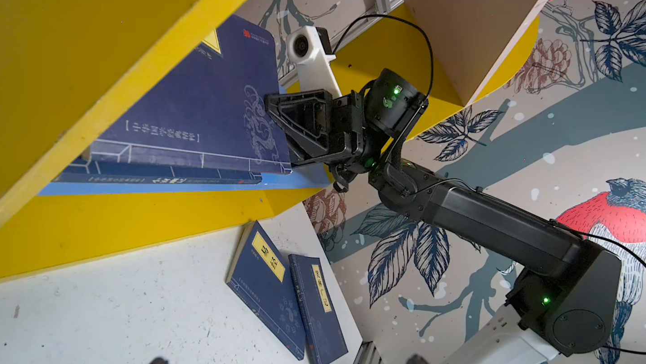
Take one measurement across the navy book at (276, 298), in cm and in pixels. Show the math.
Actual size ≈ 19.5 cm
Edges: (238, 246), (305, 338)
Size in the image = √((305 - 238)² + (338 - 246)²) = 114 px
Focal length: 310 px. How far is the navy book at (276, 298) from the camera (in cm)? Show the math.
Depth = focal length · actual size / size in the image = 310 · 19.5 / 114 = 53.0 cm
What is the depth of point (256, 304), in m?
0.446
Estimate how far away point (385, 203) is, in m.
0.382
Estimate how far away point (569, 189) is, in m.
0.643
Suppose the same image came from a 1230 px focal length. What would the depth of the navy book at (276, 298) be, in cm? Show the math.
Depth = focal length · actual size / size in the image = 1230 · 19.5 / 114 = 210.4 cm
